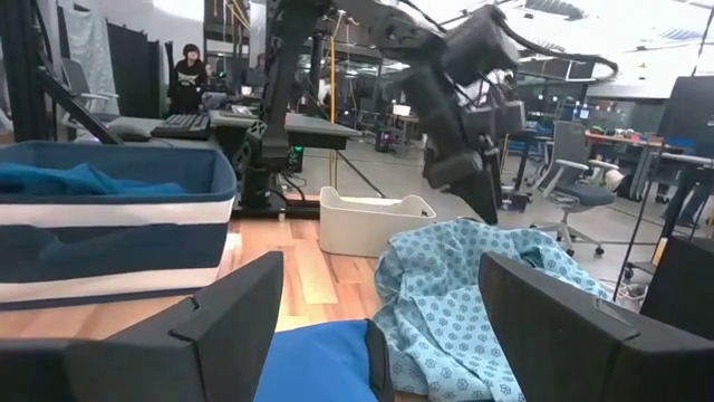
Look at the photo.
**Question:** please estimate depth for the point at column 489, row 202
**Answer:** About 43cm.

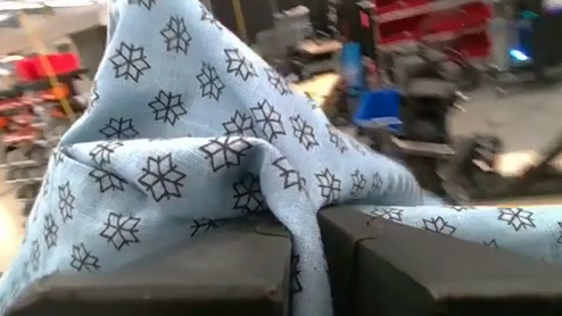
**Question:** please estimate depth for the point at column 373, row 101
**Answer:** About 215cm.

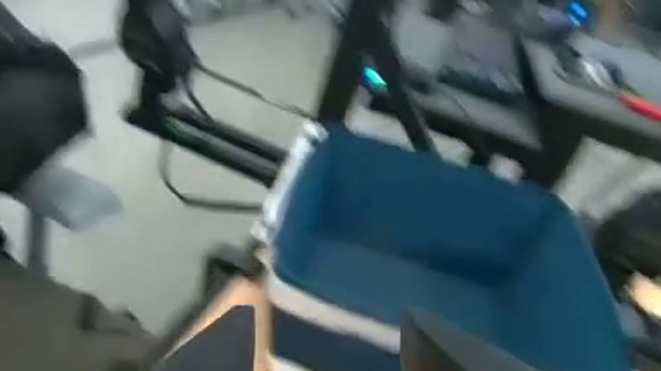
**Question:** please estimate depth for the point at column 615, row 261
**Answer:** About 62cm.

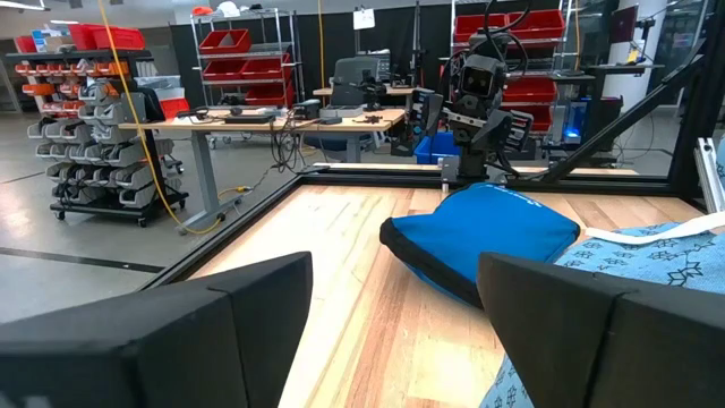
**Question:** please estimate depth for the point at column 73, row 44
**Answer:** About 246cm.

